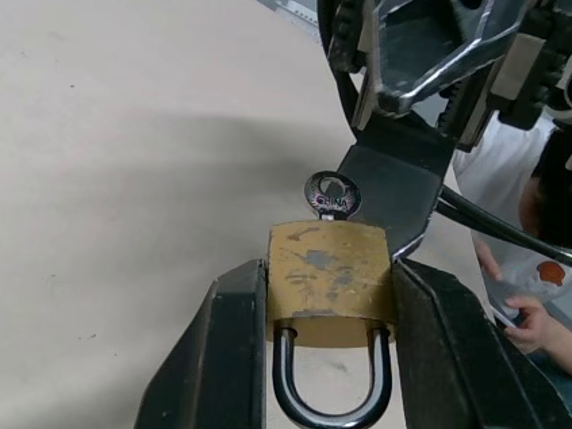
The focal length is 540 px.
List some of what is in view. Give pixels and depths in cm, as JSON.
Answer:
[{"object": "key", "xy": [333, 195], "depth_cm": 11.6}, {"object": "brass padlock", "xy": [330, 275], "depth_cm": 9.6}]

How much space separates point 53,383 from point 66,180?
92 millimetres

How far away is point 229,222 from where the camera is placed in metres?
0.252

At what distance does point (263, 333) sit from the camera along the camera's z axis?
0.074 meters

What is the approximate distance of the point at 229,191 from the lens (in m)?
0.273

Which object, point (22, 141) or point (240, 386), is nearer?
point (240, 386)

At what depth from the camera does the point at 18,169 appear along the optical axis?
0.201 metres

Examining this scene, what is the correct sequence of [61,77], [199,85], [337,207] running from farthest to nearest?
1. [199,85]
2. [61,77]
3. [337,207]

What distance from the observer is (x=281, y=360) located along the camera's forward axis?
87mm

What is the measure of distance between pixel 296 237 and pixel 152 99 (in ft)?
0.730

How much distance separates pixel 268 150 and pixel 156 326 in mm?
172

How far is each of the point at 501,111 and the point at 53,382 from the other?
0.146 meters

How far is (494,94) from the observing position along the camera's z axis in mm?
150

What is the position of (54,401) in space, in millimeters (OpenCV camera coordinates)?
(-63, 51, 142)

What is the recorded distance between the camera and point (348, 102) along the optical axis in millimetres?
199

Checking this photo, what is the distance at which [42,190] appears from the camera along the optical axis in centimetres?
20.0

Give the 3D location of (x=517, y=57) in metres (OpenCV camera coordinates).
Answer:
(0.061, -0.041, 0.143)
